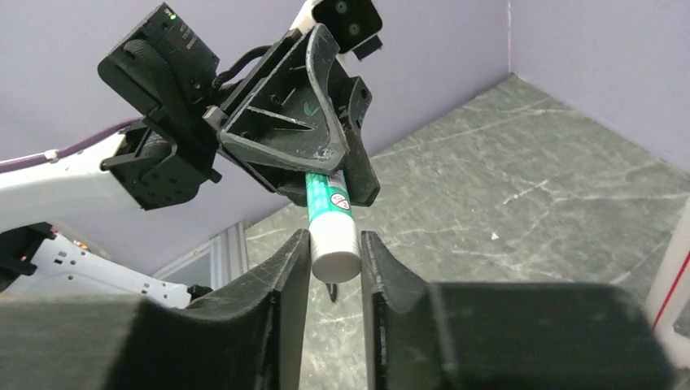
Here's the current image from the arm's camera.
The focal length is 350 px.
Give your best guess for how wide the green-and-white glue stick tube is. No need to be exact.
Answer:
2 centimetres
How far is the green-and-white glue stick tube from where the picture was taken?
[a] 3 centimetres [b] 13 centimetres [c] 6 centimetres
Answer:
[b]
